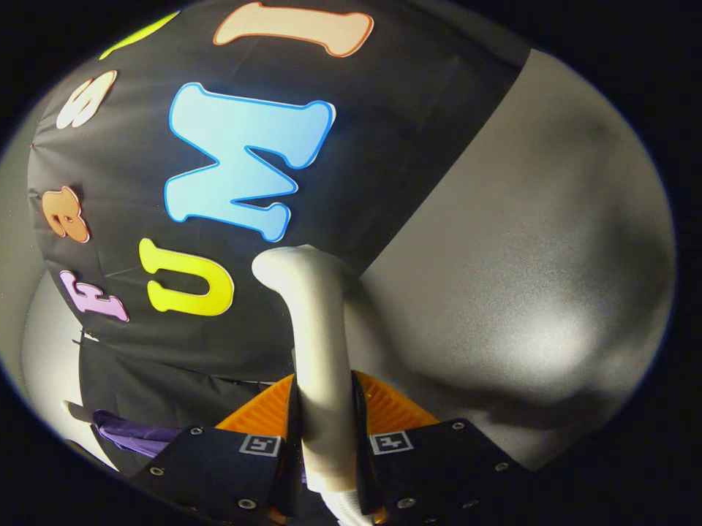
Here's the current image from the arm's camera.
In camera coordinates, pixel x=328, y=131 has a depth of 36.3 centimeters.
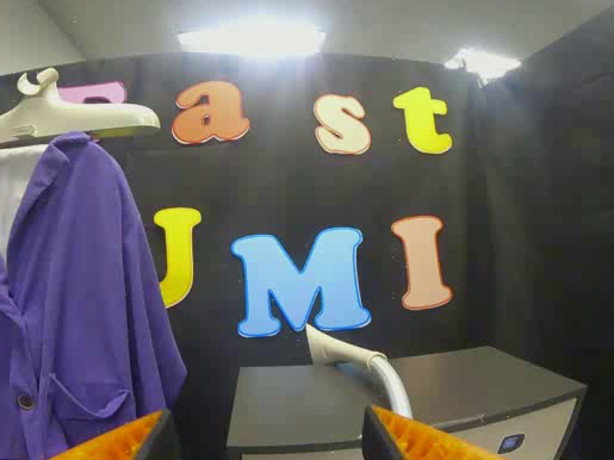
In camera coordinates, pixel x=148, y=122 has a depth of 49.0 centimeters.
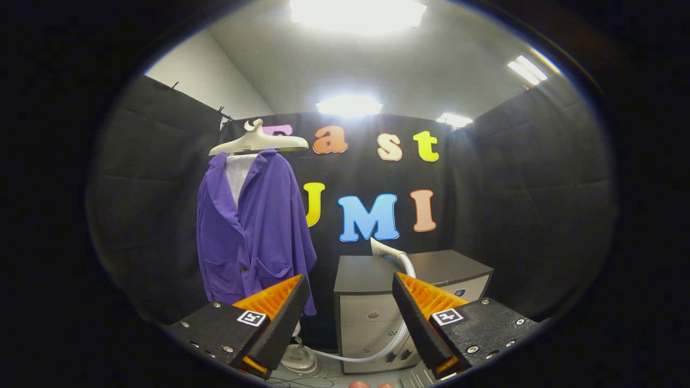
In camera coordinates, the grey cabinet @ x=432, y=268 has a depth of 51.7 centimeters.
